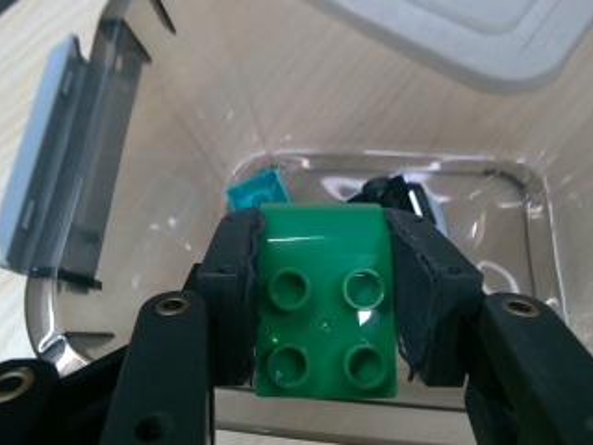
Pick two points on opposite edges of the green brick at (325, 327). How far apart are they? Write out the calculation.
Real size ≈ 4.6 cm
Endpoints: (325, 206), (325, 397)
Size in pixels = 397 − 206 = 191 px
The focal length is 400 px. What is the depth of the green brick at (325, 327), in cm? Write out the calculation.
Distance = focal length × real size ÷ size in pixels = 400 × 4.6 ÷ 191 = 9.6 cm
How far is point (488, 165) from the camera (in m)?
0.25
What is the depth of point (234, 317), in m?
0.08
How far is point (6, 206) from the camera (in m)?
0.13
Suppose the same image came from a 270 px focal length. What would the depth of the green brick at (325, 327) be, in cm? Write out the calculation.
Distance = focal length × real size ÷ size in pixels = 270 × 4.6 ÷ 191 = 6.5 cm
